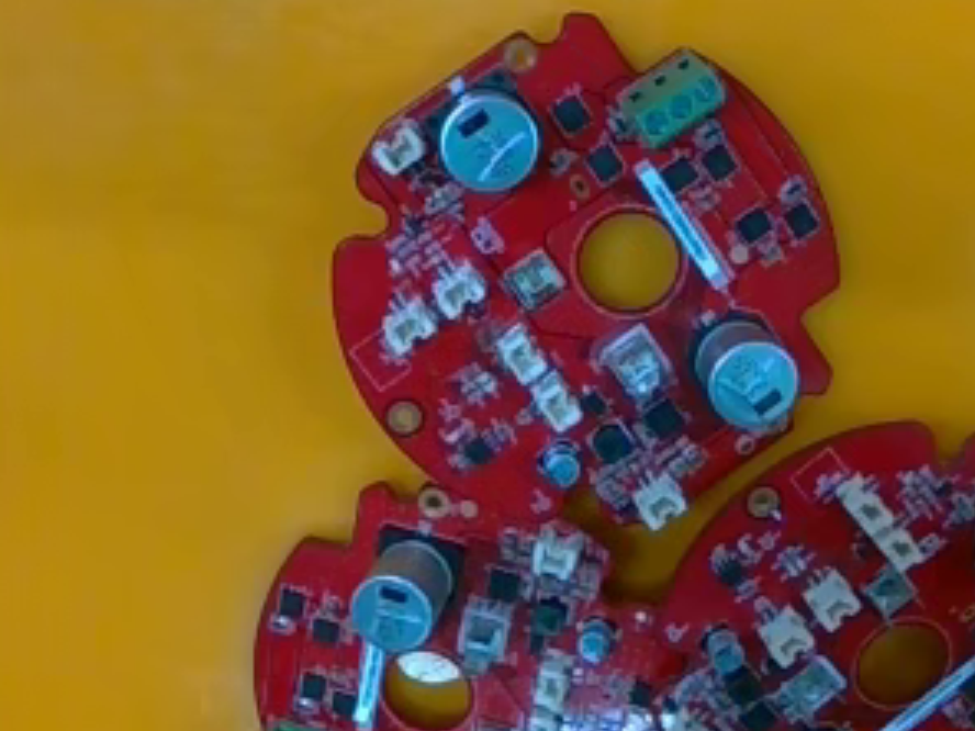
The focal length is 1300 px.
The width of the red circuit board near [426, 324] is 9.1 centimetres.
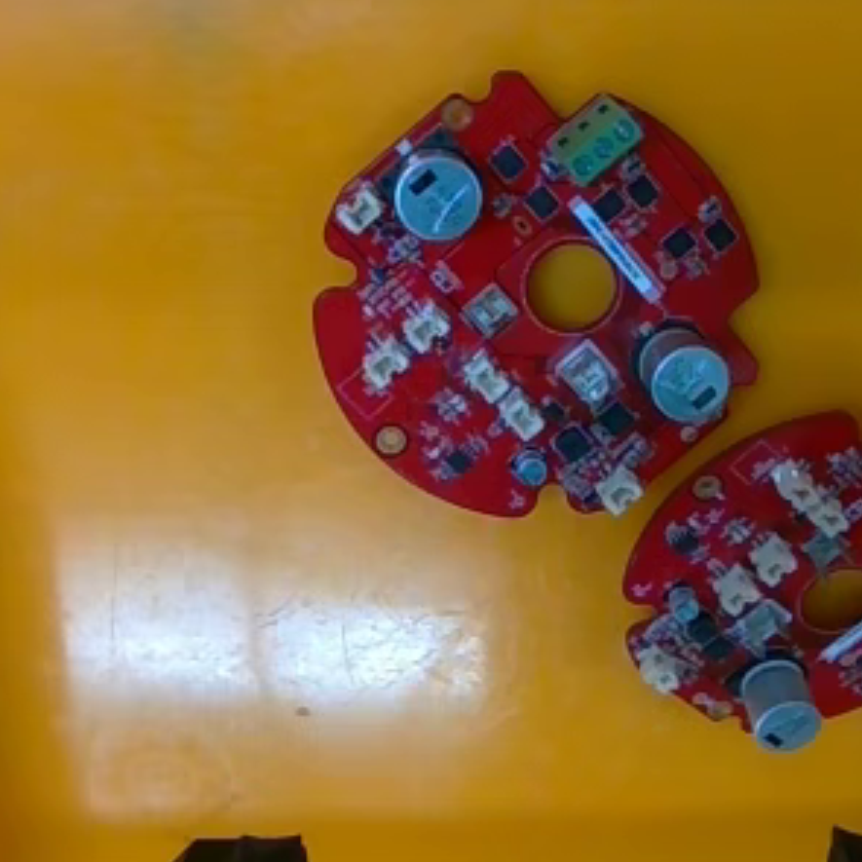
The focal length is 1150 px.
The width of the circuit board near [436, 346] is 9.1 centimetres.
